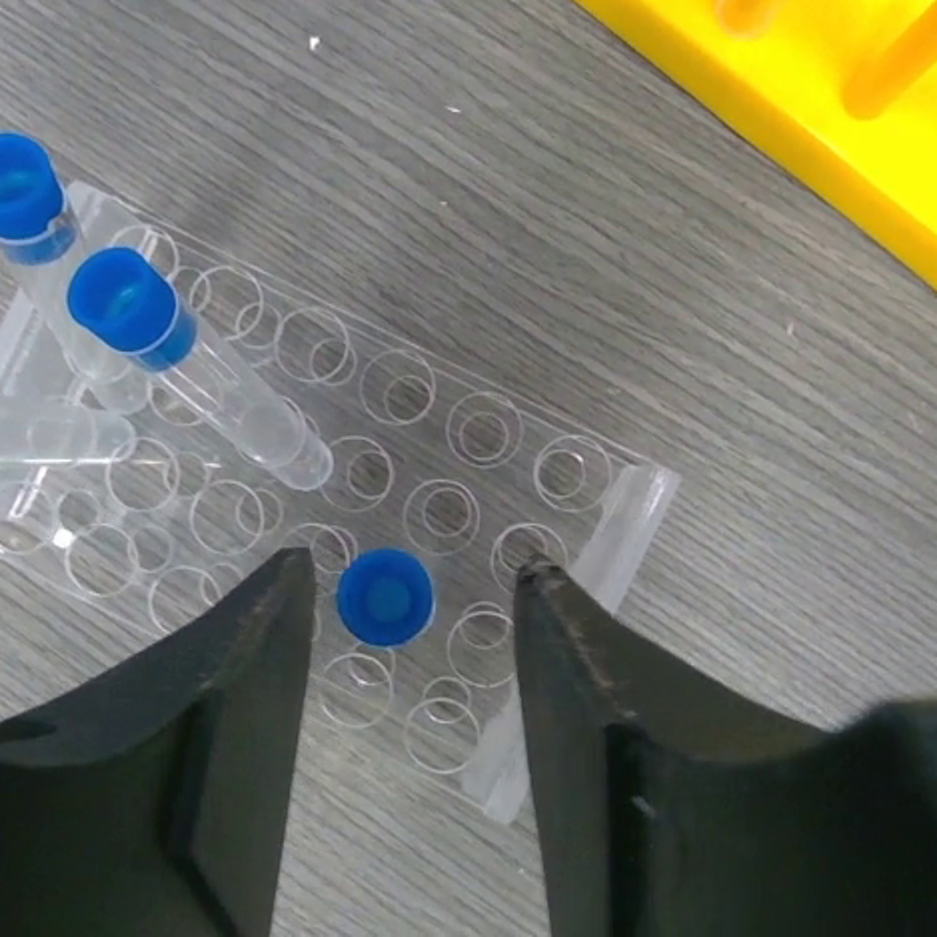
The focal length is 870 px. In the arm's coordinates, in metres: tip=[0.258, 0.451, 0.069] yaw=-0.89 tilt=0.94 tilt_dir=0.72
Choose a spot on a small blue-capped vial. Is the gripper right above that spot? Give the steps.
Small blue-capped vial: pixel (384, 598)
Spot straight below the gripper: (407, 572)
Error right in the image ~ 0.000 m
Error up in the image ~ -0.001 m
Image right, in the arm's axes = (cos(yaw), sin(yaw)) = (cos(-0.89), sin(-0.89)) = (0.629, -0.777)
Image up, in the arm's axes = (-sin(yaw), cos(yaw)) = (0.777, 0.629)
Move = error right * image right + error up * image up = 0.000 * (0.629, -0.777) + (-0.001) * (0.777, 0.629) = (-0.001, -0.001) m
New position = tip + move = (0.258, 0.451) + (-0.001, -0.001) = (0.257, 0.450) m
Length of the move = sqrt((-0.001)**2 + (-0.001)**2) = 0.001 m
Lined up (within 0.02 m)? 0.001 < 0.02, so yes
